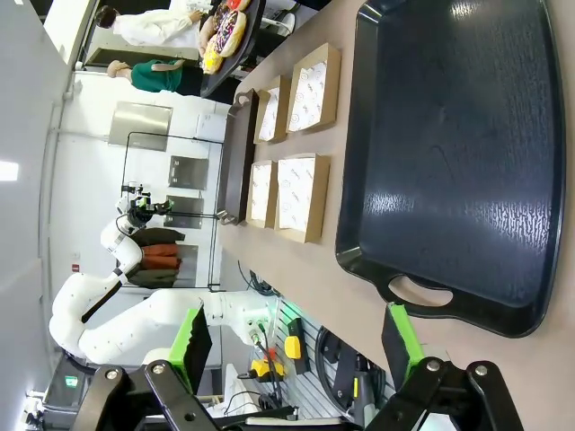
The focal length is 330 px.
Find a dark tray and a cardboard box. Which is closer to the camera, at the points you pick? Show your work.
Dark tray: pixel (238, 150), depth ≈ 94.3 cm
Cardboard box: pixel (326, 54), depth ≈ 49.2 cm
Compare the depths: 49.2 < 94.3
Answer: cardboard box
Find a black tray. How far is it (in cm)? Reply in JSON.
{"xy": [454, 174], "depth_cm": 29.0}
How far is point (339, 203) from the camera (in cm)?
48.6
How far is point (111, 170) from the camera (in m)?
3.548
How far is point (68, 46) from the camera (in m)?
2.791
